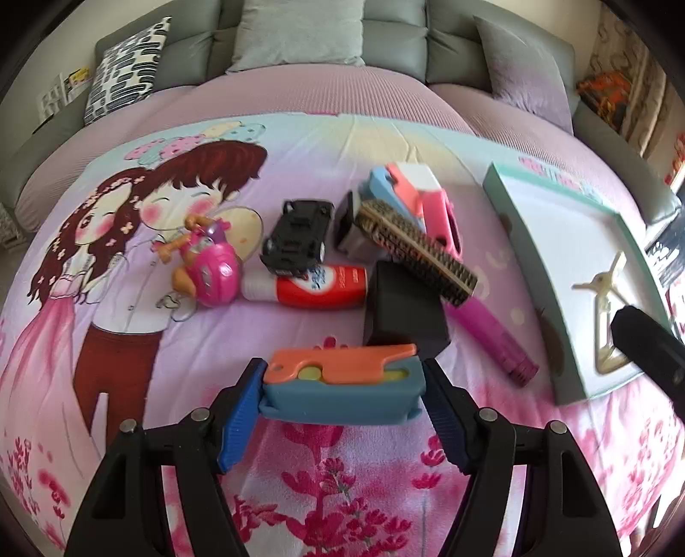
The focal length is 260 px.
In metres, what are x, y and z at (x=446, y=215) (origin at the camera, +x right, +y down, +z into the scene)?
(0.066, -0.050, 0.150)

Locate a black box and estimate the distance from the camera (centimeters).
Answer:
(405,313), 13.2 centimeters

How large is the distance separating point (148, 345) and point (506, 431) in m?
0.19

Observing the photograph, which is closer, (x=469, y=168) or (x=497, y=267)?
(x=497, y=267)

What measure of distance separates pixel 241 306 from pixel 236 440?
0.311ft

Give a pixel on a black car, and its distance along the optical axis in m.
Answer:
[298,240], 0.149 m

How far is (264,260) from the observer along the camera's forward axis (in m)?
0.14

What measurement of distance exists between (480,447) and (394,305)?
84 millimetres

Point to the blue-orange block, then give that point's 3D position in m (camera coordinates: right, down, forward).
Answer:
(338, 386), at (-0.001, 0.036, 0.100)

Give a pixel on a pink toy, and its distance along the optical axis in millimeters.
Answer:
[210,270], 130 millimeters

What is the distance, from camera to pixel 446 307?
16.2 centimetres

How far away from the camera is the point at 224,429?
0.07 meters

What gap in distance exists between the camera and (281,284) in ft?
0.49

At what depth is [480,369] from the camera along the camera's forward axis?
0.468 feet

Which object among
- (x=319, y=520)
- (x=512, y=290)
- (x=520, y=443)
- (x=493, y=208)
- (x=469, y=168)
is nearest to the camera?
(x=520, y=443)

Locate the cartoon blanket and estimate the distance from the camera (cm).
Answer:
(129, 343), 13.3 cm

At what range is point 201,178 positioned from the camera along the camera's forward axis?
0.21 metres

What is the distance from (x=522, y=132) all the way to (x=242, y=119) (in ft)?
1.87

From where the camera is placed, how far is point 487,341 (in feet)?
0.48

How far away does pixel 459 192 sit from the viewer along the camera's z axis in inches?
9.00

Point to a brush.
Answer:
(433, 253)

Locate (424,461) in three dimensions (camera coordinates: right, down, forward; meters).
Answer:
(0.044, 0.088, 0.114)

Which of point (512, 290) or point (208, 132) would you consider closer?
point (512, 290)
